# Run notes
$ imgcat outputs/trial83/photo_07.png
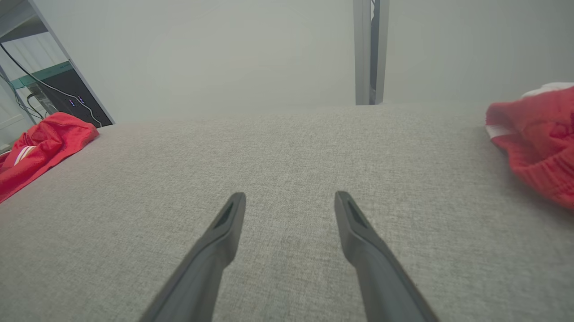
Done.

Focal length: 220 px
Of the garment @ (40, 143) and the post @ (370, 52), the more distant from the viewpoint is the post.
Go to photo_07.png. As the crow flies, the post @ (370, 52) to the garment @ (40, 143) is 66 cm.
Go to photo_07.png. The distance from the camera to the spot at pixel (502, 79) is 45 cm.
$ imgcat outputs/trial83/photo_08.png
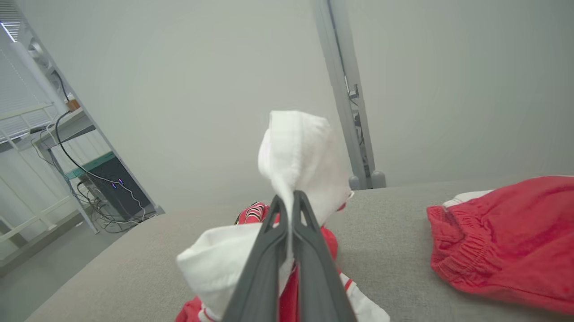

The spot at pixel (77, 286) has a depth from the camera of 44 cm.
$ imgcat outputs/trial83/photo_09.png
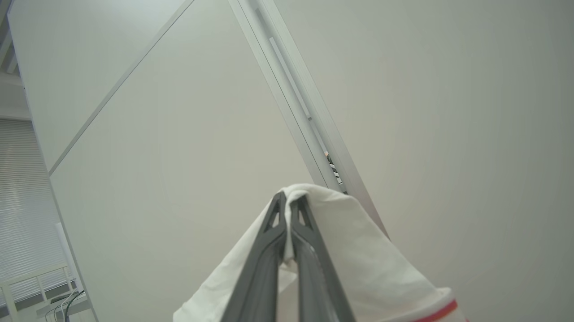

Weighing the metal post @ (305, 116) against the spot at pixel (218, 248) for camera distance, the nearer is the metal post @ (305, 116).
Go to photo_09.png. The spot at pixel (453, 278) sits 31 cm from the camera.
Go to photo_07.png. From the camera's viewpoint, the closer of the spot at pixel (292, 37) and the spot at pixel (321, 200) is the spot at pixel (321, 200).
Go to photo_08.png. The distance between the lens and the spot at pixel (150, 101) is 78 cm.
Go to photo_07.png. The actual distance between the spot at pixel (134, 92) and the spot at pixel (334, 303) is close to 93 cm.
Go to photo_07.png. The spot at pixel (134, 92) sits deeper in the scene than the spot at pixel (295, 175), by 60 cm.
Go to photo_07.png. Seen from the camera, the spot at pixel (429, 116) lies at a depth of 23 cm.
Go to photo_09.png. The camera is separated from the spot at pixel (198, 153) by 49 cm.
